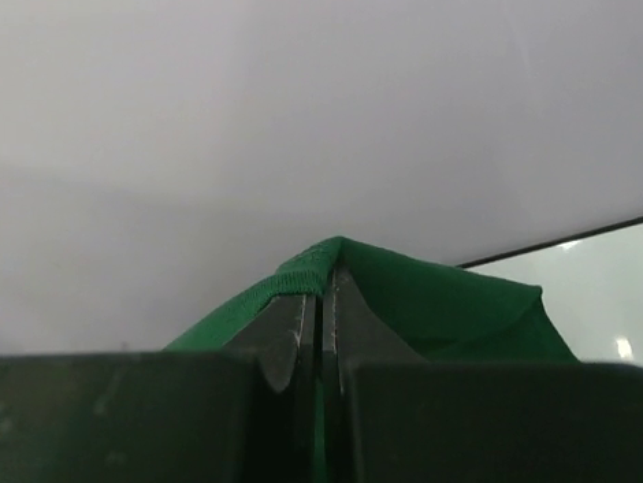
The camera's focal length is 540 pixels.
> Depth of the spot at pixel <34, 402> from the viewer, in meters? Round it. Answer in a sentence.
The estimated depth of the spot at pixel <34, 402> from the camera is 0.03 meters.
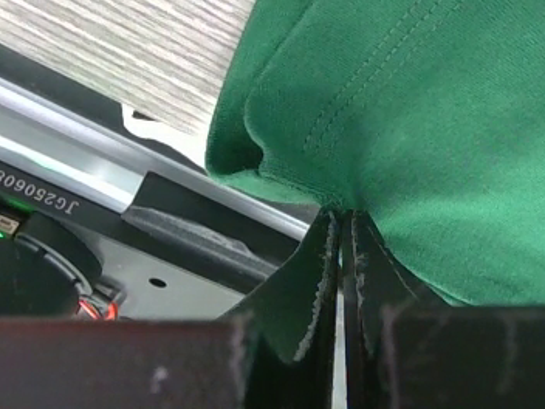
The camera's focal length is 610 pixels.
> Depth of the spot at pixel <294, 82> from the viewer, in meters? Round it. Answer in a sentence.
The estimated depth of the spot at pixel <294, 82> from the camera is 0.13 meters.
